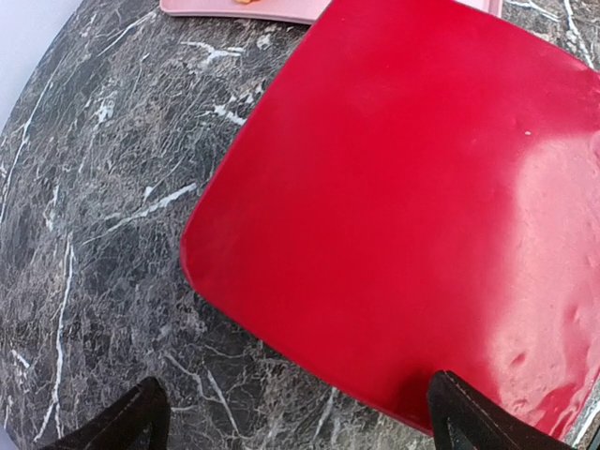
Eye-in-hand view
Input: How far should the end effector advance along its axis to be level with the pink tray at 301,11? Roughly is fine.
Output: 0.20 m.
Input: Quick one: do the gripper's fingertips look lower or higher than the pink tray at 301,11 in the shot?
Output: Lower.
